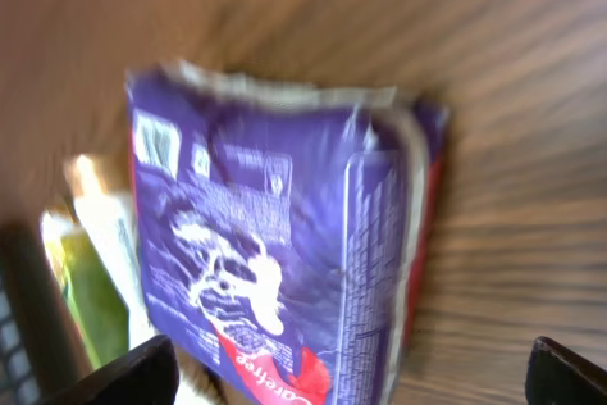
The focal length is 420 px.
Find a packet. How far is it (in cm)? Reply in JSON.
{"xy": [286, 169], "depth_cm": 12.4}
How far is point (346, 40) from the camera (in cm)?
16.3
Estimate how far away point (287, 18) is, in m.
0.177
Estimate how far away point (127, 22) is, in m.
0.253
